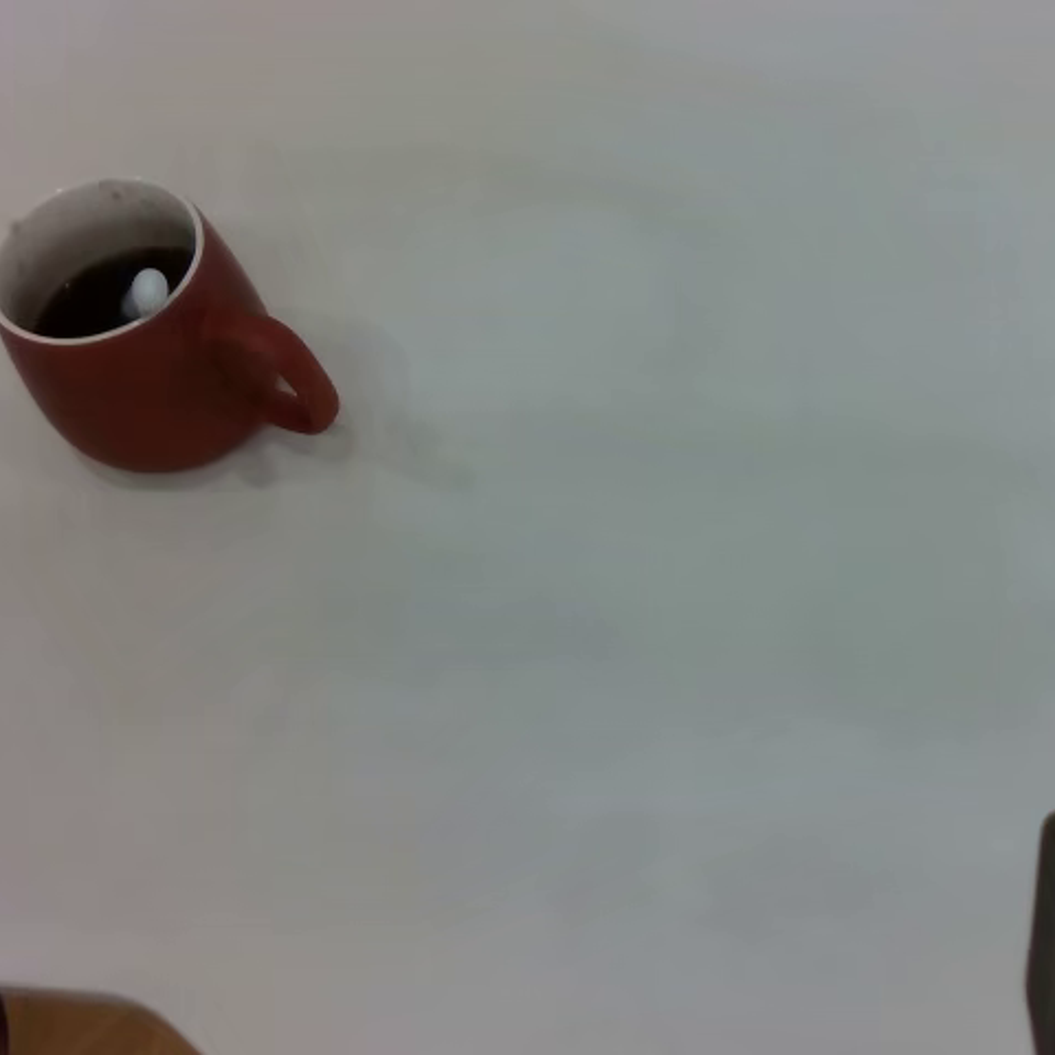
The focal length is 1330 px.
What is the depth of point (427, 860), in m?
0.478
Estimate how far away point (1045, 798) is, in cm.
49.1
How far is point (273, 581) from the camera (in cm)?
53.1
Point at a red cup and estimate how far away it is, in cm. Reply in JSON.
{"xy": [128, 332], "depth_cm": 49.4}
